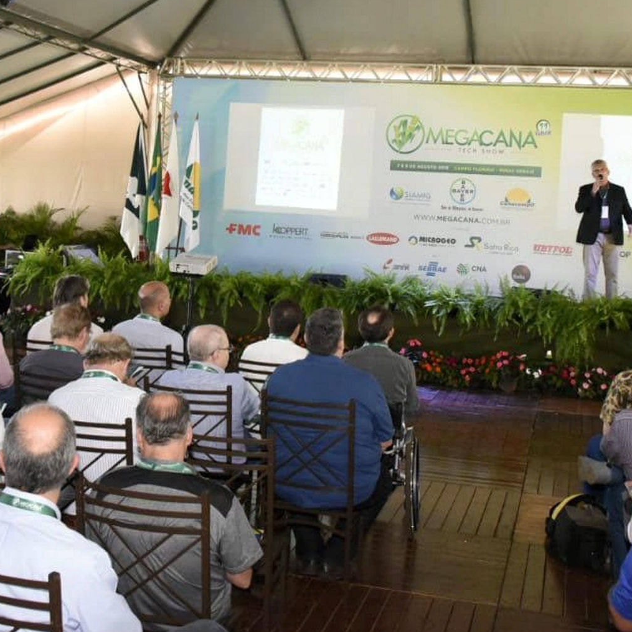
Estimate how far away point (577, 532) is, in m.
4.289
